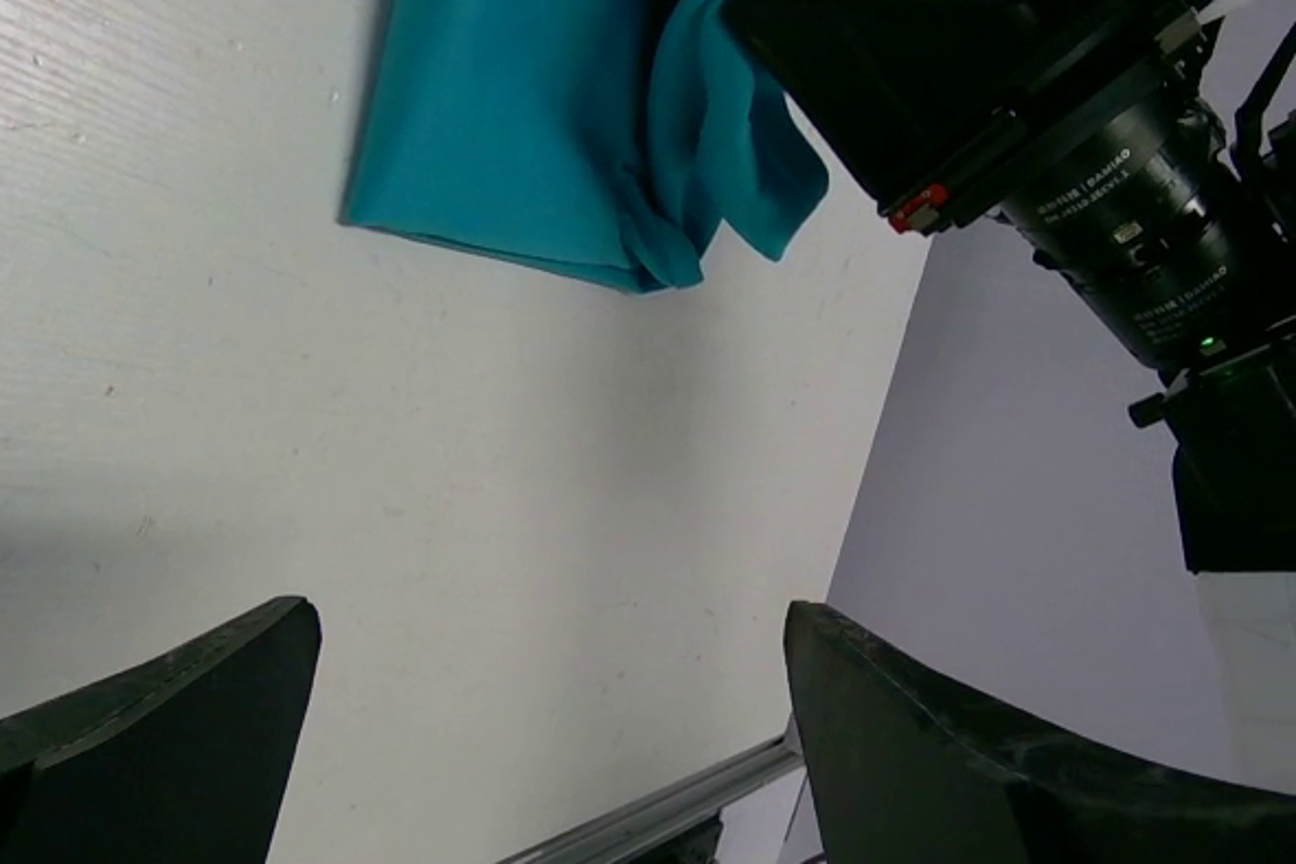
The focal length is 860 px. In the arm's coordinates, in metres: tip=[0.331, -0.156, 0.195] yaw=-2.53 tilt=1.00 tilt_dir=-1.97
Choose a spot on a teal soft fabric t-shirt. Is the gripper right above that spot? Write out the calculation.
Teal soft fabric t-shirt: at (562, 132)
Spot straight below the gripper: (74, 427)
Gap right in the image ≈ 0.190 m
Gap up in the image ≈ 0.079 m
Image right, in the arm's axes = (cos(yaw), sin(yaw)) = (cos(-2.53), sin(-2.53)) = (-0.819, -0.574)
Image up, in the arm's axes = (-sin(yaw), cos(yaw)) = (0.574, -0.819)
Move = gap right × image right + gap up × image up = 0.190 × (-0.819, -0.574) + 0.079 × (0.574, -0.819) = (-0.110, -0.174) m
New position = tip + move = (0.331, -0.156) + (-0.110, -0.174) = (0.221, -0.330) m
Length of the move = √((-0.110)² + (-0.174)²) = 0.206 m
Lined up (within 0.02 m)? 0.206 ≥ 0.02, so no
